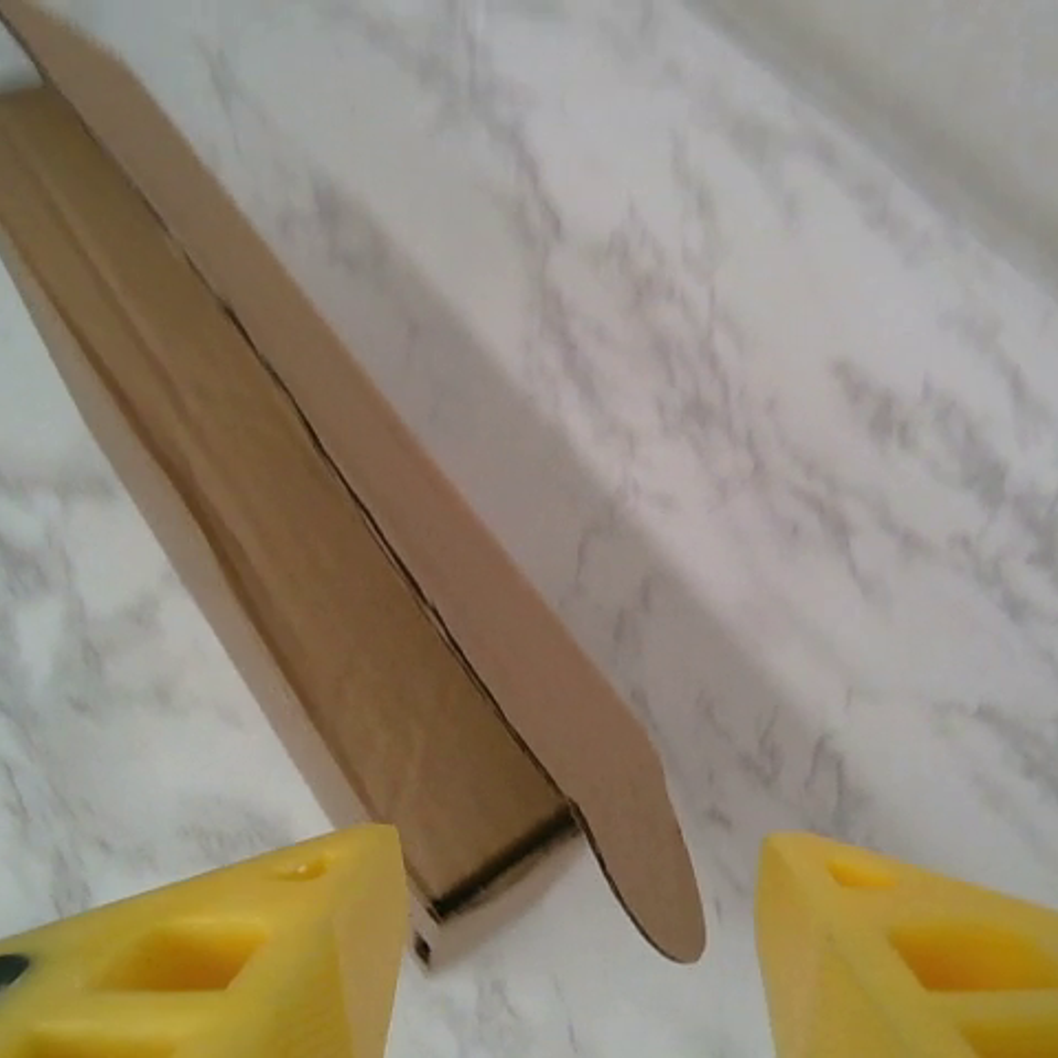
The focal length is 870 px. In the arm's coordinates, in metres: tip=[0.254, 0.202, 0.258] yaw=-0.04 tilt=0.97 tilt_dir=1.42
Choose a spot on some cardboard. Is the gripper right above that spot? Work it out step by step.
Cardboard: pixel (364, 605)
Where the gripper would land: (466, 986)
Error right in the image ≈ -0.036 m
Error up in the image ≈ 0.071 m
Image right, in the arm's axes = (cos(yaw), sin(yaw)) = (cos(-0.04), sin(-0.04)) = (0.999, -0.040)
Image up, in the arm's axes = (-sin(yaw), cos(yaw)) = (0.040, 0.999)
Move = error right · image right + error up · image up = -0.036 · (0.999, -0.040) + 0.071 · (0.040, 0.999) = (-0.033, 0.072) m
Target = tip + move = (0.254, 0.202) + (-0.033, 0.072) = (0.221, 0.274) m
Length of the move = √((-0.033)² + 0.072²) = 0.079 m
Lined up (within 0.02 m)? 0.079 ≥ 0.02, so no
